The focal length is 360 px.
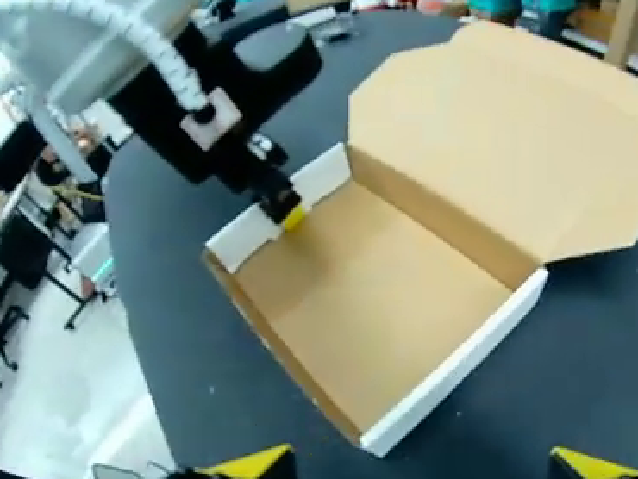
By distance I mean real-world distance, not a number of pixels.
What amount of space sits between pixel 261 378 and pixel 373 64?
0.47 meters

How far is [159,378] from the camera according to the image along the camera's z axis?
0.27 meters

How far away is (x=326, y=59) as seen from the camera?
580 mm

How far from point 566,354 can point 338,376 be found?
147mm

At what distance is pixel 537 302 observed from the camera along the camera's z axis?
8.02 inches

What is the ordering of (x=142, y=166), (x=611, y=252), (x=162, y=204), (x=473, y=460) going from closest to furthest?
(x=473, y=460) < (x=611, y=252) < (x=162, y=204) < (x=142, y=166)

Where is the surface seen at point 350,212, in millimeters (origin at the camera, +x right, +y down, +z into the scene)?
(26, -22, 301)

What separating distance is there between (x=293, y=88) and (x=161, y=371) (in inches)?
9.27

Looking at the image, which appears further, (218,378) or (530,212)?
(218,378)

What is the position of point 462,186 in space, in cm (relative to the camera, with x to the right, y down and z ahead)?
(8.9, -3.6, 21.7)

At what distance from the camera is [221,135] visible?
0.19 meters

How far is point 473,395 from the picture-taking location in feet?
0.59

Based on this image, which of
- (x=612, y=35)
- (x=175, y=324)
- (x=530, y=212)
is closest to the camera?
(x=530, y=212)

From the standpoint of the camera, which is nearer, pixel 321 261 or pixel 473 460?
pixel 473 460

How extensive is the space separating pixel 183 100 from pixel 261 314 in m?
0.17

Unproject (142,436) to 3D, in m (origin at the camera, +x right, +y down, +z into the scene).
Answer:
(-0.712, 0.656, 1.092)

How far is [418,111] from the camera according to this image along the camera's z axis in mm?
263

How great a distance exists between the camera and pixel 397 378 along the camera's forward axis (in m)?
0.20

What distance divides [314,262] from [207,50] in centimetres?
17.5

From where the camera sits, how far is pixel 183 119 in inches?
6.82

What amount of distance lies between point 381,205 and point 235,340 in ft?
0.52

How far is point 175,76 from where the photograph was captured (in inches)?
5.16

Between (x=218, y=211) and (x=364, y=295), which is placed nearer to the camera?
(x=364, y=295)
